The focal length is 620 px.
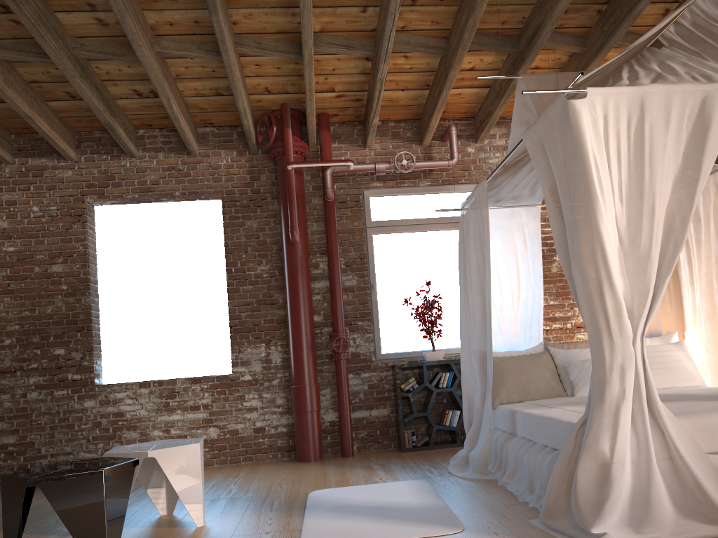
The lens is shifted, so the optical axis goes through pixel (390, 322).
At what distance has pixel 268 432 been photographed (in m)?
6.08

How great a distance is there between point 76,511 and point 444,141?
16.3ft

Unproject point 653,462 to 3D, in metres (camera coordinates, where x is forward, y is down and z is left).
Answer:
(2.76, 0.63, -1.18)

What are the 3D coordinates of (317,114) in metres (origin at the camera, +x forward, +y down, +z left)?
(6.14, -2.07, 0.72)

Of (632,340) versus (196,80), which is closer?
(632,340)

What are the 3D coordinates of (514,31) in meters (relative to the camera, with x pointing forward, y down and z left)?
(5.00, -2.35, -1.00)

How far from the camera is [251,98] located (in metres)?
5.71

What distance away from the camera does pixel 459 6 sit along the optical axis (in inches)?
180

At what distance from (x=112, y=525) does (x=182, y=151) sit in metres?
4.28

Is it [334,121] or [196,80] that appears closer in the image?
[196,80]

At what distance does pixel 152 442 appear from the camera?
3973mm

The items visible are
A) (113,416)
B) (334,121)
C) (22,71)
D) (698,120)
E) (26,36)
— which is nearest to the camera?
(698,120)

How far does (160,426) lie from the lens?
5.97 metres

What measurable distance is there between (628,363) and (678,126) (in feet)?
3.88

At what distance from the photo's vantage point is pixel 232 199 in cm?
620

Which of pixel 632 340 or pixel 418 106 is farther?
pixel 418 106

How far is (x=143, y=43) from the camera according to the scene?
4294 millimetres

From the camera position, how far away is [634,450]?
283cm

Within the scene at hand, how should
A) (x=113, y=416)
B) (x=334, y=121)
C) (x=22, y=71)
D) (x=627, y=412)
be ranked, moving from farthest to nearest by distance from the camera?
(x=334, y=121), (x=113, y=416), (x=22, y=71), (x=627, y=412)

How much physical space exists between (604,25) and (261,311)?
3915mm

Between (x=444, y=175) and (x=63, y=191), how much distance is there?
379cm

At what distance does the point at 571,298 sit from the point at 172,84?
14.2 feet

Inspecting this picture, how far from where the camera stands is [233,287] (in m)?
6.14
